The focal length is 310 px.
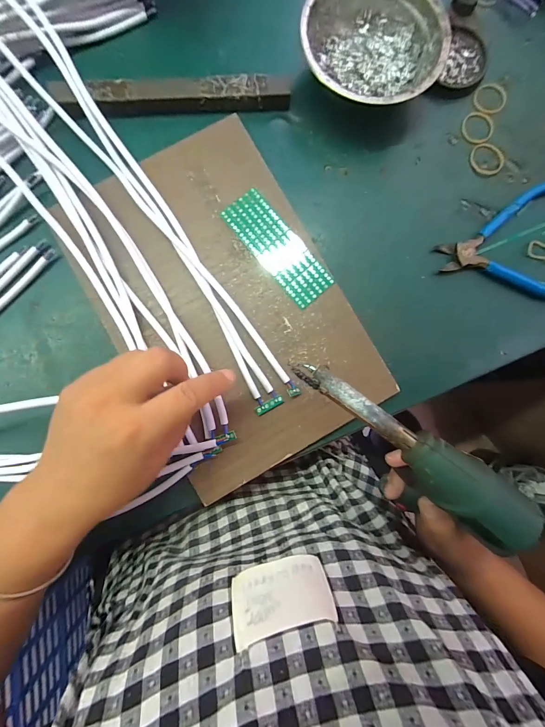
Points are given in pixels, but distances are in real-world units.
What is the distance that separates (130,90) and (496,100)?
345 millimetres

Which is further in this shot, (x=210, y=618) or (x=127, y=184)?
(x=127, y=184)

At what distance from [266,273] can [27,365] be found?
0.228 metres

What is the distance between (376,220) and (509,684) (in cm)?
33.0

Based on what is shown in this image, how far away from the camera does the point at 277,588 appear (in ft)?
0.601

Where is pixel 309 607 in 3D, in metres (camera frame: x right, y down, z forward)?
(0.021, 0.136, 0.172)

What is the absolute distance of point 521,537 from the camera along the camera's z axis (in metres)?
0.190

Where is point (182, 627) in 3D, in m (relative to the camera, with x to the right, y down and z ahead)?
(-0.051, 0.148, 0.174)

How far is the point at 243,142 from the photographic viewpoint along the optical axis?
28.8cm

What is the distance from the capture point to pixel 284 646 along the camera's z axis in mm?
164

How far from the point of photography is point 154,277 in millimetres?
273

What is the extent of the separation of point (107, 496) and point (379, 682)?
16.7 cm

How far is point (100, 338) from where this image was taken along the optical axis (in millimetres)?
284

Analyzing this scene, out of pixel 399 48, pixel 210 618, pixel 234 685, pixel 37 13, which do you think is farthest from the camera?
pixel 399 48

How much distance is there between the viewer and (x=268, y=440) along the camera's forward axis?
274 mm

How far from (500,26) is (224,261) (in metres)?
0.348

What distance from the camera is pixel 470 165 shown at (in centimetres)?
30.1

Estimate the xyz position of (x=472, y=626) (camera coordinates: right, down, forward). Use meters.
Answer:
(0.114, 0.149, 0.176)

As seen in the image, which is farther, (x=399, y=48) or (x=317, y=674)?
(x=399, y=48)

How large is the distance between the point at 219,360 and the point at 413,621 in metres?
0.218

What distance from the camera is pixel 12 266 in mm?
276

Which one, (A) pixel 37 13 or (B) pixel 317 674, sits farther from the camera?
(A) pixel 37 13

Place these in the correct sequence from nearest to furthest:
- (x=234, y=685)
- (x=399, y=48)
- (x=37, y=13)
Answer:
(x=234, y=685) < (x=37, y=13) < (x=399, y=48)
